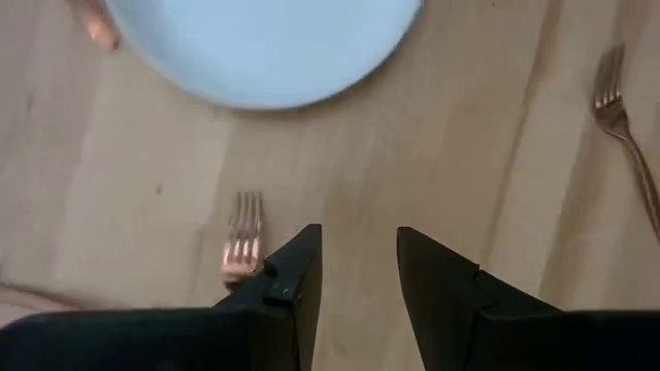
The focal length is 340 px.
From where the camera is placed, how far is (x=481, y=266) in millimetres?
239

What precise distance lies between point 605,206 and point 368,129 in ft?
0.600

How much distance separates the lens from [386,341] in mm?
237

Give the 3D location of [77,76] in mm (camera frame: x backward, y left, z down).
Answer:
(-225, 174, -76)

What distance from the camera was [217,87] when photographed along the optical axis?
21.4cm

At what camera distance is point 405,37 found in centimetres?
23.3

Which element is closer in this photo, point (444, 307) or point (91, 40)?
point (444, 307)

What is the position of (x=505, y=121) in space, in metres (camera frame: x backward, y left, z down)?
(-0.238, -0.124, -0.048)

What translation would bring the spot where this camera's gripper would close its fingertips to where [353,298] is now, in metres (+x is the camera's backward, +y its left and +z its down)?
(-0.126, -0.004, 0.058)

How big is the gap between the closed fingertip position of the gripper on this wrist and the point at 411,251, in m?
0.023

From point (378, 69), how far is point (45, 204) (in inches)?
9.73

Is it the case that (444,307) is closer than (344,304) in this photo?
Yes

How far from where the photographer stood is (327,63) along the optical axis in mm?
223

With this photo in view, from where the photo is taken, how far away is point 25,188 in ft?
0.738

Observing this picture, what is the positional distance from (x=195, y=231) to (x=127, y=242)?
1.86 inches

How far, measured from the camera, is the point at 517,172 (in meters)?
0.239

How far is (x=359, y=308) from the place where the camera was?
0.236m

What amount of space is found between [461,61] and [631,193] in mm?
158

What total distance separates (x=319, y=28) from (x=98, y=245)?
0.212 m

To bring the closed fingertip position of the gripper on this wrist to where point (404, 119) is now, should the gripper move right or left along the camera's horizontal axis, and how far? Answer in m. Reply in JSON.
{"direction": "right", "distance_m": 0.040}

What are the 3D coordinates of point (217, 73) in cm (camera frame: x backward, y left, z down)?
(-21.7, 7.6, -7.5)

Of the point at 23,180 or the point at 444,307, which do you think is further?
the point at 23,180

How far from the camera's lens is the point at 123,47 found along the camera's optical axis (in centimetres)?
22.7

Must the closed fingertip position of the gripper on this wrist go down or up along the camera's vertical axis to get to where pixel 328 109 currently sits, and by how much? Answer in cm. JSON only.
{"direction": "up", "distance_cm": 7.4}

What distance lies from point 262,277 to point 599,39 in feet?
0.971
